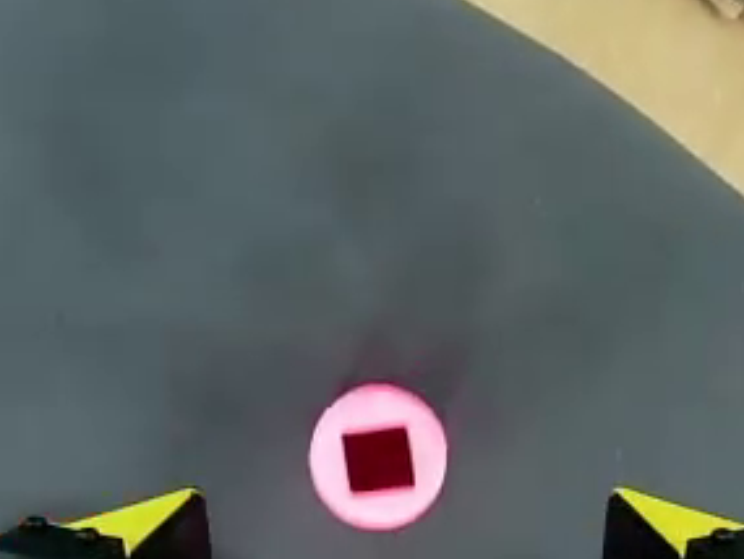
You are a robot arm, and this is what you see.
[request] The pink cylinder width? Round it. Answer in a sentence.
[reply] A grasp on the pink cylinder requires a jaw opening of about 3 centimetres.
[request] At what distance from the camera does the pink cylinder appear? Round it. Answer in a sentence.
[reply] The range from the camera to the pink cylinder is 13 centimetres.
